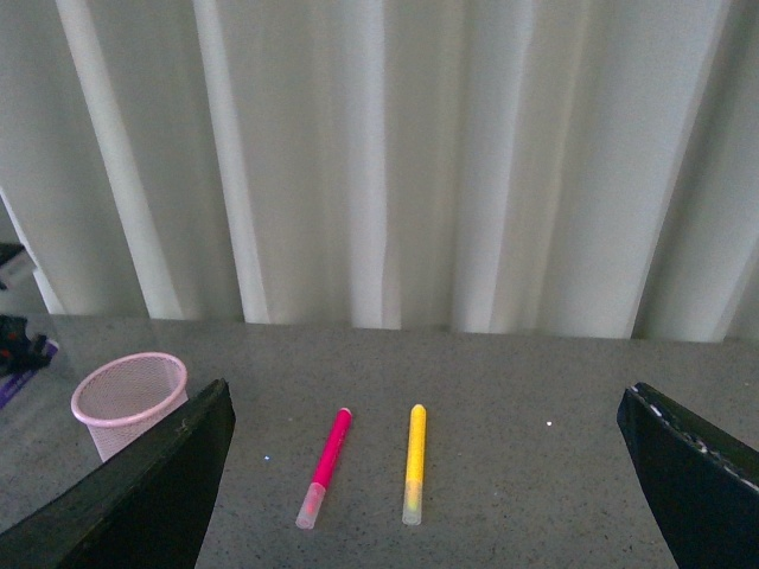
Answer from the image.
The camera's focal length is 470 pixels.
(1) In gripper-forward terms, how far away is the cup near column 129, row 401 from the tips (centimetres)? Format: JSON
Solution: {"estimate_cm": 24.1}
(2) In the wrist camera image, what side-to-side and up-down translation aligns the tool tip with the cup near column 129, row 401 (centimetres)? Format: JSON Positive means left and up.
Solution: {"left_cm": 23.5, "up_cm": -23.0}
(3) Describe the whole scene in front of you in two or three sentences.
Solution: A dark grey, speckled surface stretches back to a pale grey curtain hanging in folds. Two slim sticks lie near the middle, with a round open container to their left and part of a dark device holding a purple item at the far left edge. Your two black gripper jaws reach in from the lower left and lower right.
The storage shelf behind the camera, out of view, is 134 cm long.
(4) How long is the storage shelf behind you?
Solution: The storage shelf is 134 cm long.
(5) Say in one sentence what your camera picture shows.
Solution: Two marker-like sticks and a small open container sit on a dark grey surface in front of a pale curtain, with black gripper jaws at the lower edges.
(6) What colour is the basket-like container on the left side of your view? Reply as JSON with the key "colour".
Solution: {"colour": "pale pink"}
